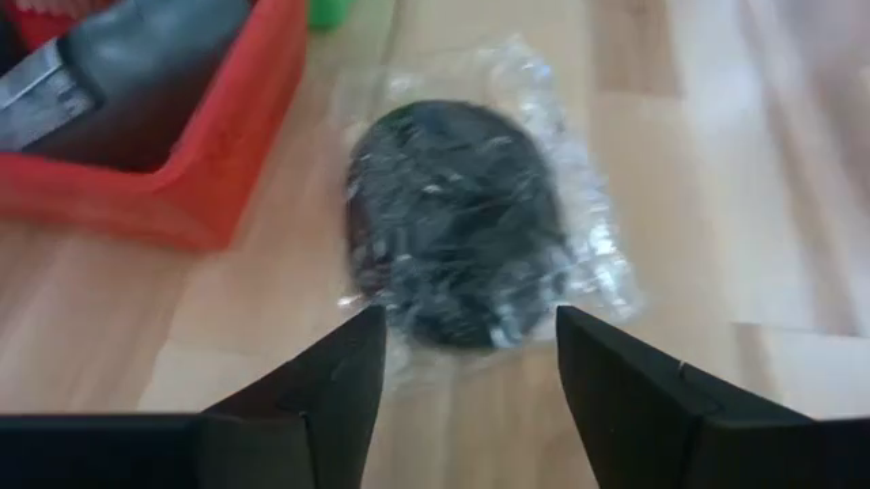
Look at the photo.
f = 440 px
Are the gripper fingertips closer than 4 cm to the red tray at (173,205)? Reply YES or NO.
NO
